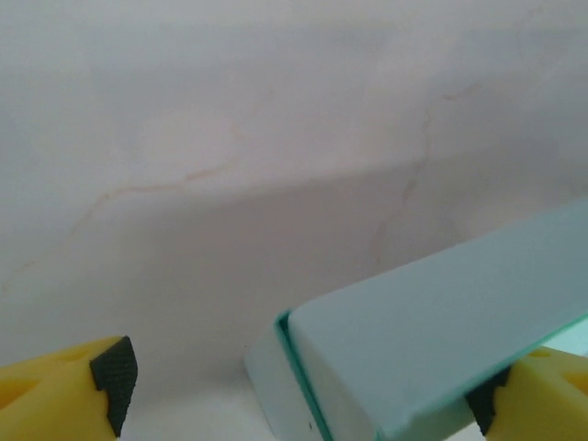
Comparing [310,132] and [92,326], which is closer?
[92,326]

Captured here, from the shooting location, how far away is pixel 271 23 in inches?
11.20

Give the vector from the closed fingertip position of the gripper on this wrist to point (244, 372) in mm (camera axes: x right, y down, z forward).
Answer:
(-26, 39, 81)

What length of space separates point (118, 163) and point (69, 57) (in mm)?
88

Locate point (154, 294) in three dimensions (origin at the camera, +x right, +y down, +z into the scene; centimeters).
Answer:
(-7.0, 3.7, 18.1)

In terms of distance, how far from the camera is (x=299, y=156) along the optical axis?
23.5 centimetres

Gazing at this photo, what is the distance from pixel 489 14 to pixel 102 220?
0.395m

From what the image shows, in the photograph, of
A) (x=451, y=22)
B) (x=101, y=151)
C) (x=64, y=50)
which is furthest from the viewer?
(x=451, y=22)

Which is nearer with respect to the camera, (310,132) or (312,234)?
(312,234)

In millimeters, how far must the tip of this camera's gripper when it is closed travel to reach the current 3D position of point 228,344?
95

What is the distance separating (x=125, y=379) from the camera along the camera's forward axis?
90 mm

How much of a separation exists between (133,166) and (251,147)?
0.233 feet

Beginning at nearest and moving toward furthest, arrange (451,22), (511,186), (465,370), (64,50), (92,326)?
(465,370) < (92,326) < (64,50) < (511,186) < (451,22)

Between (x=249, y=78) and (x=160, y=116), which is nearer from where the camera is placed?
(x=160, y=116)

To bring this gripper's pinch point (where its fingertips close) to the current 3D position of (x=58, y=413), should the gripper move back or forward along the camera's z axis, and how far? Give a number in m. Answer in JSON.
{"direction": "back", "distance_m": 0.027}

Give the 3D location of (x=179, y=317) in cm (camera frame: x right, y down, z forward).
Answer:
(-5.7, 4.8, 17.9)

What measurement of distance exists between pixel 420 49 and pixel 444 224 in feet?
0.551

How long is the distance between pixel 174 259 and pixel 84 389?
11.9cm

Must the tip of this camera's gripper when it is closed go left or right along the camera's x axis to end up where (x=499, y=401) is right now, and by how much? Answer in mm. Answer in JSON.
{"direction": "right", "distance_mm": 44}

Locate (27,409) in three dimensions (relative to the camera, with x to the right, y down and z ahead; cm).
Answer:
(-4.5, 3.2, 6.1)

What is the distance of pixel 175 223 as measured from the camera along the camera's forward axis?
199mm

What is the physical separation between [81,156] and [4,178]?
3.8 cm

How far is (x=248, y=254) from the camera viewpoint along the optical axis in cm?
20.0

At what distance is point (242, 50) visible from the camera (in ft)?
0.870

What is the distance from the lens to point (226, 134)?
0.231 meters

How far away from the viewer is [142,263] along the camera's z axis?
186 mm

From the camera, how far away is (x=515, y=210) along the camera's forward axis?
253mm
